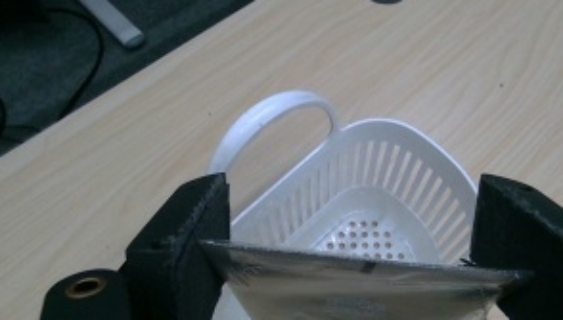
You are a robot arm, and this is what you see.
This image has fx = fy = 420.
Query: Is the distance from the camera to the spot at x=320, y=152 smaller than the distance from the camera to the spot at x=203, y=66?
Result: Yes.
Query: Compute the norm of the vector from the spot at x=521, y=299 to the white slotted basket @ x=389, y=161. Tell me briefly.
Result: Approximately 18.6 centimeters.
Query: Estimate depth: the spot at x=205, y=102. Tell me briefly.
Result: Somewhere near 38.4 centimeters.
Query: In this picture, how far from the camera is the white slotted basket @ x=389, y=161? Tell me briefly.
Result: About 26.1 centimeters.
